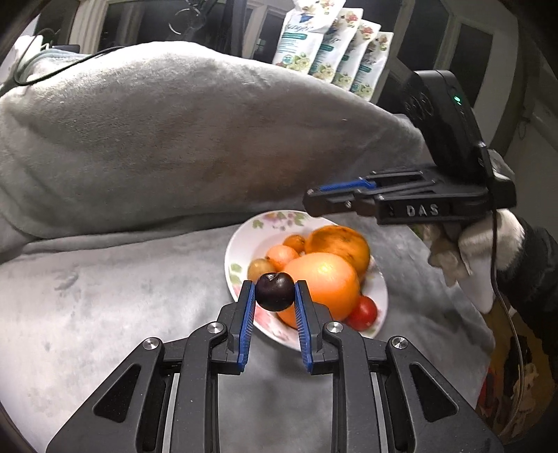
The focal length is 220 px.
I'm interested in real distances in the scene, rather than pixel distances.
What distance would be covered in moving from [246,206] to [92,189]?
179 millimetres

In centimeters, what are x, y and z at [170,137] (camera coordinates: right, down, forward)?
(-8.7, -7.9, 15.2)

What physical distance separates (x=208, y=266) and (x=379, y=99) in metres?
1.549

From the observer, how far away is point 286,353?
0.554 feet

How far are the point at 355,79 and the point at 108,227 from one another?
56.4 centimetres

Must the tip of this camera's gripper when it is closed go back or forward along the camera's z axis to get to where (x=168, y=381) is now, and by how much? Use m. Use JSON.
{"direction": "back", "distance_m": 0.071}

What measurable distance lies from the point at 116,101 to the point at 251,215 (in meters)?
0.210

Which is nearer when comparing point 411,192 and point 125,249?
point 411,192

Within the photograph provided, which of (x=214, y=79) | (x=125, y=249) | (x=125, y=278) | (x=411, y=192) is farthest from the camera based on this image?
(x=125, y=249)

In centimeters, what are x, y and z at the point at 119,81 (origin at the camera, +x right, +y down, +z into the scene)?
(-11.8, -11.4, 10.0)

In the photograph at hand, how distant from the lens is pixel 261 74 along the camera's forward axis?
159mm

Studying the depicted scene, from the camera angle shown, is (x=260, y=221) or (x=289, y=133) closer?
(x=289, y=133)

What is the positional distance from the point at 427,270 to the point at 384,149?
8.87 inches

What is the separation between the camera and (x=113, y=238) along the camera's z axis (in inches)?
7.69

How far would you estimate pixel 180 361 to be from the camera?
0.207 feet

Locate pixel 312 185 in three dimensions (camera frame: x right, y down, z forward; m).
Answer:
(0.055, -0.065, 0.298)

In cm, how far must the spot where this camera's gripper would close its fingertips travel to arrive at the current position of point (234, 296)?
5.1

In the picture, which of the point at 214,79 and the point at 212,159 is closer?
the point at 214,79

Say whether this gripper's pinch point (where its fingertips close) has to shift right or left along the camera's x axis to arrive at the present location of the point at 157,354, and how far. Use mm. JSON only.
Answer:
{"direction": "left", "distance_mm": 42}

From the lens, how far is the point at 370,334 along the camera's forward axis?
16.9 centimetres

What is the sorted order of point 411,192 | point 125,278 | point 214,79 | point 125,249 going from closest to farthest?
point 411,192, point 214,79, point 125,278, point 125,249

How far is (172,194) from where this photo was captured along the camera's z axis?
194 mm

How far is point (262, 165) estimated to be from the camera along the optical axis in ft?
0.729

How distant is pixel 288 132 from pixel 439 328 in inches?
12.82

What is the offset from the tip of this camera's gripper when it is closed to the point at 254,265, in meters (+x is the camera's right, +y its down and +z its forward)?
(-0.017, -0.004, 0.058)

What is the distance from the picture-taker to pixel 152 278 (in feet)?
0.601

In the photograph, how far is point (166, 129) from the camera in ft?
0.477
